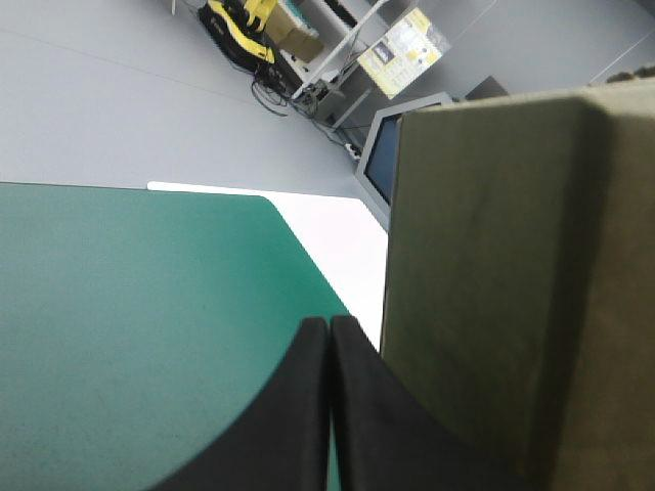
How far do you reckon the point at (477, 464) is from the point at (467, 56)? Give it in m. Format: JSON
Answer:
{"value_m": 3.976}
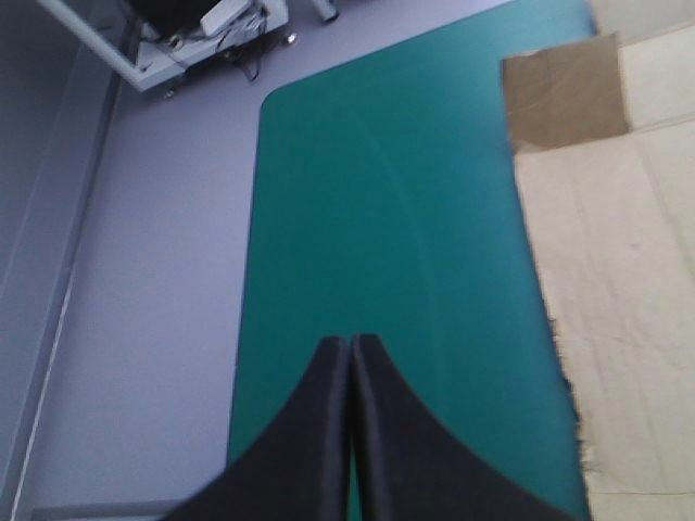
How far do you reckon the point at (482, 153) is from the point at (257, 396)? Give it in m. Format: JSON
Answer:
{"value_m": 0.301}
